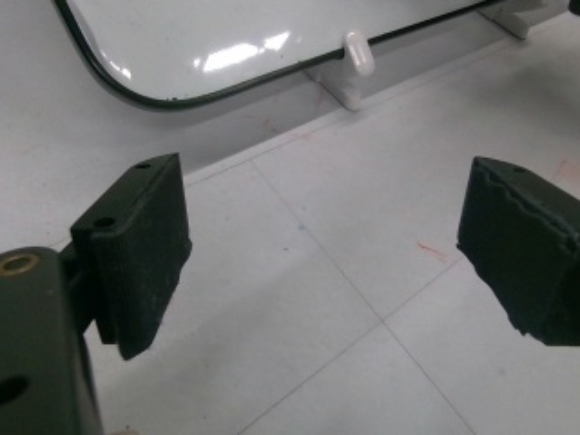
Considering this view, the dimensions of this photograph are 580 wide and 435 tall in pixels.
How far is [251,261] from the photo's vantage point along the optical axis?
15.5cm

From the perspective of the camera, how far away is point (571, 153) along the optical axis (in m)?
0.220

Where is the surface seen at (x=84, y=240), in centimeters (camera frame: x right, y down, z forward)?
(-3.9, 0.4, 7.6)

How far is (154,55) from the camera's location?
0.485 ft

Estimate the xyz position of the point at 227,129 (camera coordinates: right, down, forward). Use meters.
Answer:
(-0.031, -0.043, 0.194)

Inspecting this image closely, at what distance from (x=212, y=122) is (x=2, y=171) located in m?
0.091

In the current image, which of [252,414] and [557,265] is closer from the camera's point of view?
[557,265]

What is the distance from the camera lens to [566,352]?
0.497 ft

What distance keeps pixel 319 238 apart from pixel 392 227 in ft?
0.112

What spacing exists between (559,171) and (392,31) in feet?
0.388

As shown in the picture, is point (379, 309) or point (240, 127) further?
point (240, 127)

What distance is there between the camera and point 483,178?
9.5cm

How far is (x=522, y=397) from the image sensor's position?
139 mm

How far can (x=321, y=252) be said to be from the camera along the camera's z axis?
162 mm

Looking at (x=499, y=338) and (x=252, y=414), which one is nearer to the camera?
(x=252, y=414)

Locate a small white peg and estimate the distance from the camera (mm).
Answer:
(356,48), 188 mm

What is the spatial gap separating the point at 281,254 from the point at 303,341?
3.6cm

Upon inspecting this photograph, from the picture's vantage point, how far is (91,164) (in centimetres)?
17.2
